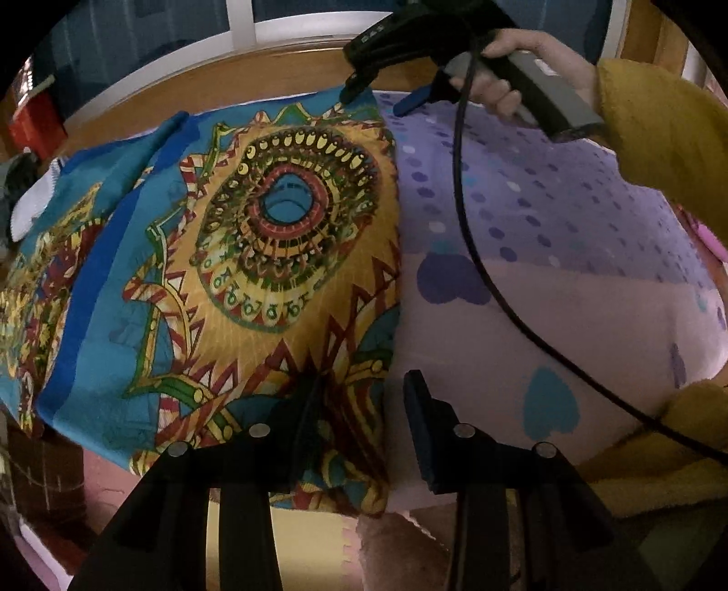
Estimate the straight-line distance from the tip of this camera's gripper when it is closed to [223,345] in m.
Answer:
0.08

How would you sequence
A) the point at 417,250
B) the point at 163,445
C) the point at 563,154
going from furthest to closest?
the point at 563,154 > the point at 417,250 > the point at 163,445

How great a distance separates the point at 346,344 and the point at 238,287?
0.07 meters

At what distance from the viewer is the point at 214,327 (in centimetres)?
14.3

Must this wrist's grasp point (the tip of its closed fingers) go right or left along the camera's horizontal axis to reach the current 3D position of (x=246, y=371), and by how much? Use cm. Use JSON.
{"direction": "left", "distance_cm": 5.8}

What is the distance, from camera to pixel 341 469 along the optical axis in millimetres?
108

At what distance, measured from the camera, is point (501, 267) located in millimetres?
169

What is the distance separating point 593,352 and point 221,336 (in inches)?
9.17

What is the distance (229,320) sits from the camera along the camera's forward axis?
0.474 ft

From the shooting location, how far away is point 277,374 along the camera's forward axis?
131 mm

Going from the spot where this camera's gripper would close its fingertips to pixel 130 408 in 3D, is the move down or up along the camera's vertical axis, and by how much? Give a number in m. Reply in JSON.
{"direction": "down", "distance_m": 0.025}

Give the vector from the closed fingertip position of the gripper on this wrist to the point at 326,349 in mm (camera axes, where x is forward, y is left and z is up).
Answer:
(6, 17, 14)

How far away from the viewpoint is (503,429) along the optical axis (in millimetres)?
119

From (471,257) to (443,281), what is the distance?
0.092ft

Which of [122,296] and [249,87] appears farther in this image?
[249,87]

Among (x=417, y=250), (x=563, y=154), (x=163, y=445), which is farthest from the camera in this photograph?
(x=563, y=154)

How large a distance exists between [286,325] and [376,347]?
0.05m

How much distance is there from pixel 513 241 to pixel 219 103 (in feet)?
1.35

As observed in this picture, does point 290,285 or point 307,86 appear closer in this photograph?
point 290,285

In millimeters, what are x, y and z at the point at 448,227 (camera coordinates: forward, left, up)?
(180, -60, 55)

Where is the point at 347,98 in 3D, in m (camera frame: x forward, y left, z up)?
(0.204, 0.012, 0.192)

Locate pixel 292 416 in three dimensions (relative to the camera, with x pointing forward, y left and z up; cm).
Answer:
(9.0, 2.4, -3.7)

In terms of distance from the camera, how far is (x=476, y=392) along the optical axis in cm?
12.8

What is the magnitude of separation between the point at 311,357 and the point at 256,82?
378 millimetres

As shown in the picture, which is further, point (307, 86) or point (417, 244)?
point (307, 86)

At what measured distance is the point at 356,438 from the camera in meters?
0.12

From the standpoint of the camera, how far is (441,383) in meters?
0.13
